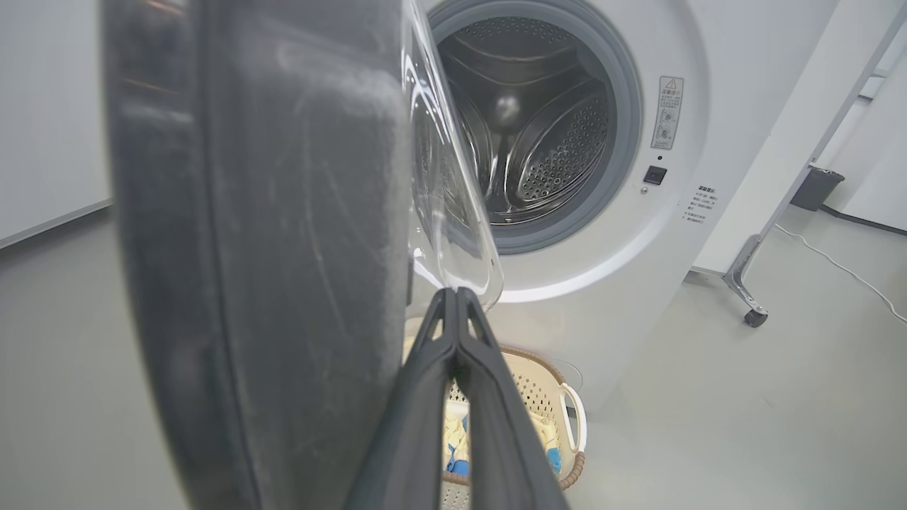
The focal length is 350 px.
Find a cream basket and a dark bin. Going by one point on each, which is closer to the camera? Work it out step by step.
Cream basket: pixel (531, 386), depth ≈ 59.5 cm
Dark bin: pixel (814, 188), depth ≈ 230.3 cm
Comparison: 59.5 < 230.3
Closer to the camera: cream basket
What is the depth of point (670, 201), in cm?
43.5
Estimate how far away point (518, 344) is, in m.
0.591
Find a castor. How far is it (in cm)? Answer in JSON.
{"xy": [751, 311], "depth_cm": 104.0}
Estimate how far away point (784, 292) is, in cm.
125.7
